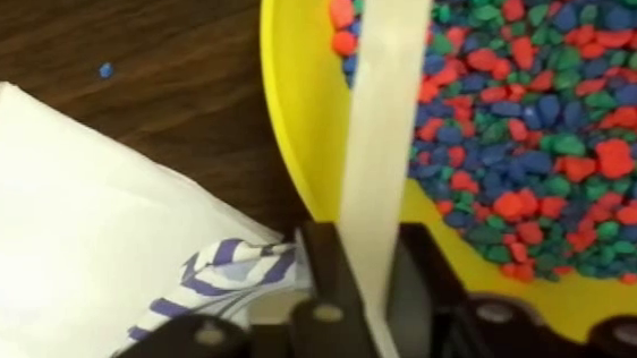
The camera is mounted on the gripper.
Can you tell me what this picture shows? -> A dark gripper holds a pale stick-like object over a yellow container of red, blue and green pebbles.
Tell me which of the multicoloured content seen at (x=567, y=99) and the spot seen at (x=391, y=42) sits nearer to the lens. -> the spot seen at (x=391, y=42)
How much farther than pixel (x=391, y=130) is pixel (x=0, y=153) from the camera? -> 132 mm
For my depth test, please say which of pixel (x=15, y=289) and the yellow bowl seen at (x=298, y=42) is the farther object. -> pixel (x=15, y=289)
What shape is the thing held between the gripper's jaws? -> It is long, straight and narrow, like a flat stick.
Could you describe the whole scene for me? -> A yellow container filled with red, blue and green pebbles sits on a dark wood-look surface, with one stray blue bit lying outside it. A dark gripper at the bottom holds a long pale stick that crosses the container's edge. On the left are a plain white item and something with blue and white stripes.
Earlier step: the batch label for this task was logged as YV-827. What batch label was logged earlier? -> The batch label logged earlier was YV-827.
